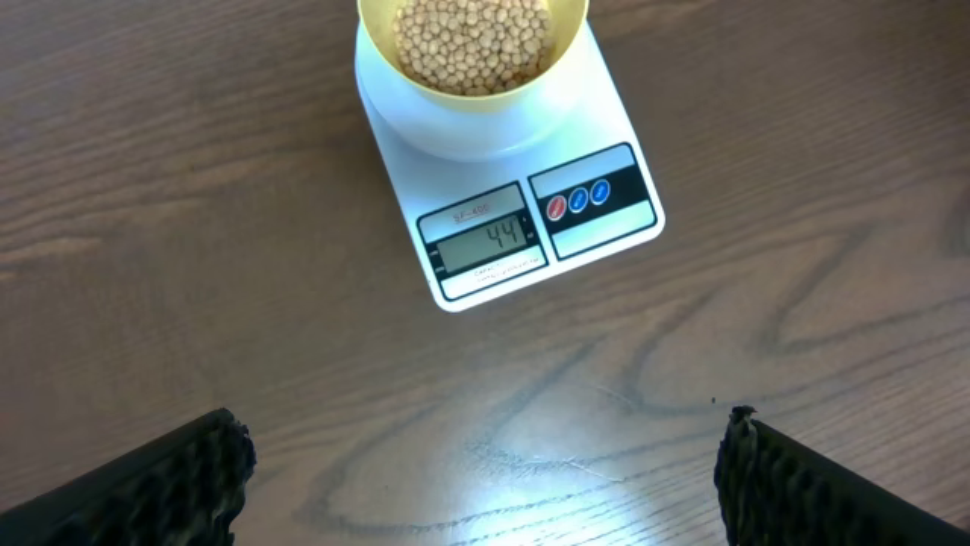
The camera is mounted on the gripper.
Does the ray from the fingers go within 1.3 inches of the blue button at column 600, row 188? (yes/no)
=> No.
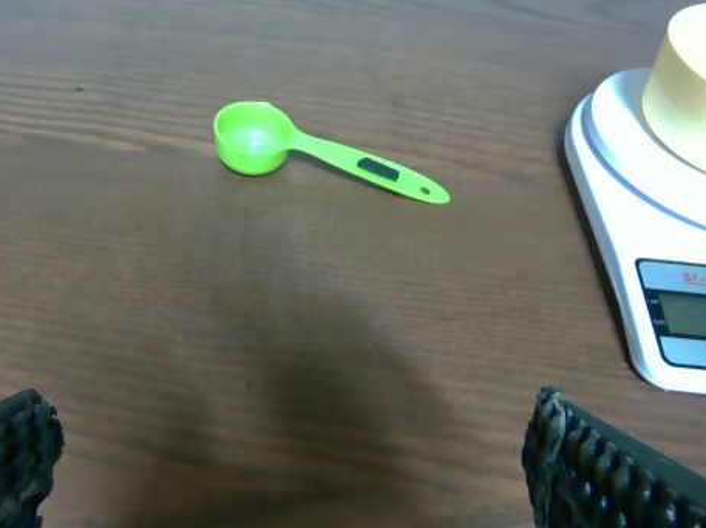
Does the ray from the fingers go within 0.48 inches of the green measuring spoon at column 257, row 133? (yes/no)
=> No.
